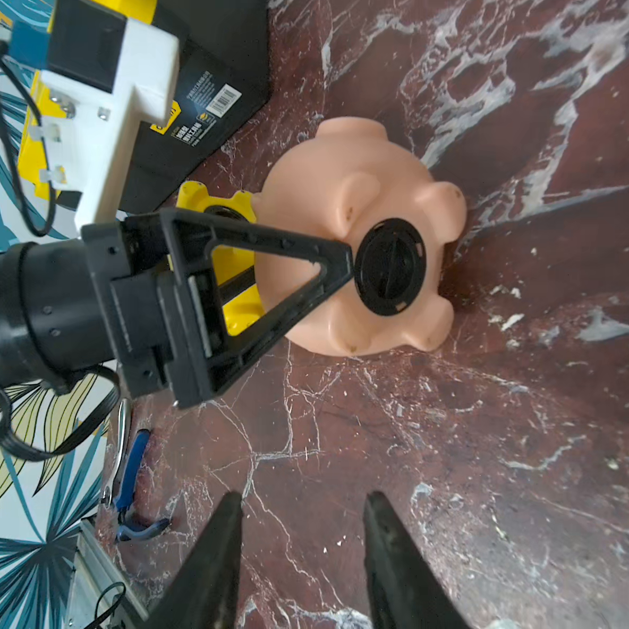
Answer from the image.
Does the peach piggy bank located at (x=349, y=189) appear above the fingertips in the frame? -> Yes
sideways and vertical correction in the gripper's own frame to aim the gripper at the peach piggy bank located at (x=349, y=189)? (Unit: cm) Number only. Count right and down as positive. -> [+1.9, -6.2]
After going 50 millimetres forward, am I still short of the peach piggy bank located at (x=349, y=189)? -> Yes
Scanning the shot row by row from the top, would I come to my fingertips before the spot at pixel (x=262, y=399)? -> No
